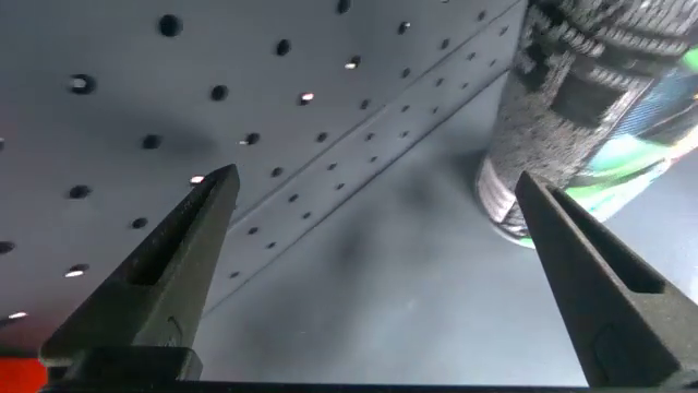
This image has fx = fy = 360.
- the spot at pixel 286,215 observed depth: 7.1 inches
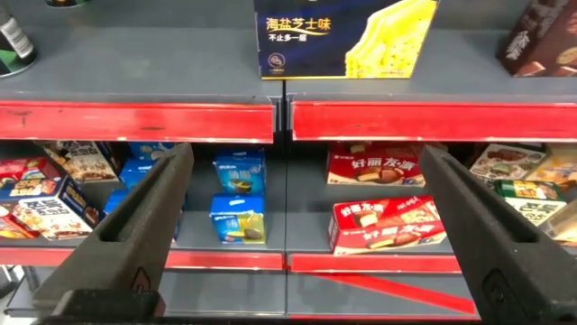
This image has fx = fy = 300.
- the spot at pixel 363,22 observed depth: 10.2 inches
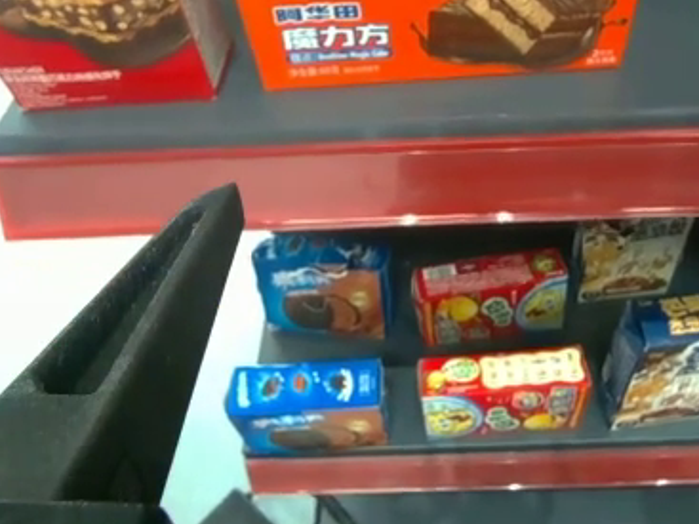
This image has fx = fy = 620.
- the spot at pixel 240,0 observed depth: 10.1 inches
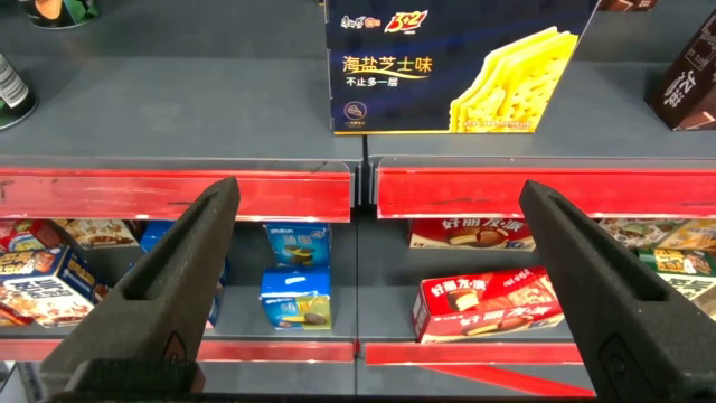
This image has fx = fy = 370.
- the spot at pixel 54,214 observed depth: 10.9 inches
